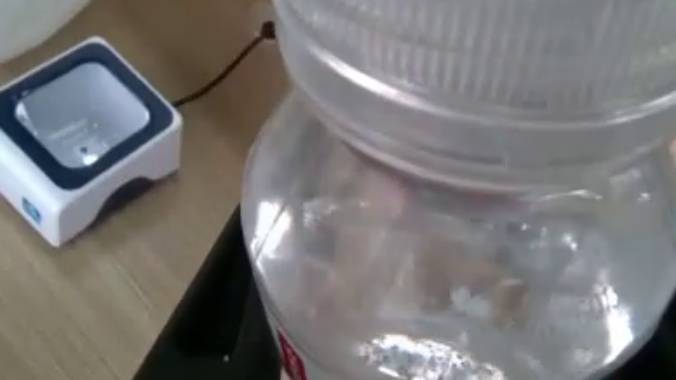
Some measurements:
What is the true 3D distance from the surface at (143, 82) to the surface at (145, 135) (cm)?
4.1

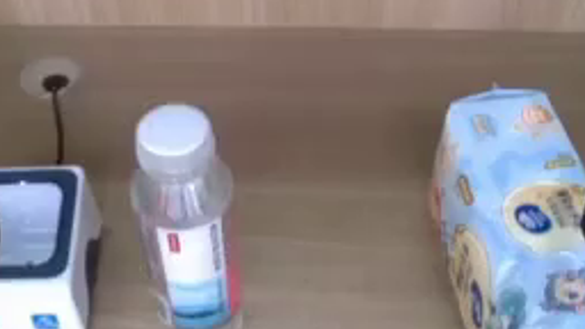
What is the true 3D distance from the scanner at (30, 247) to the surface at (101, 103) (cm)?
21.2

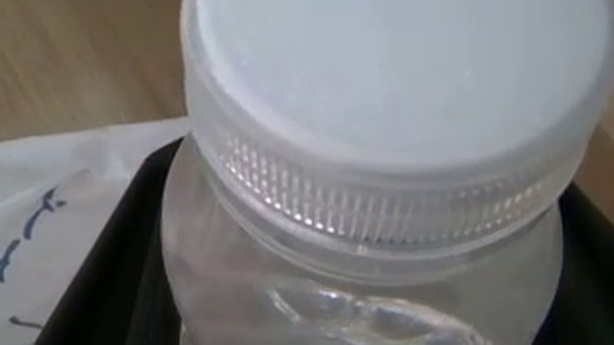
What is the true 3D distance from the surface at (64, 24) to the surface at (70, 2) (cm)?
1.5

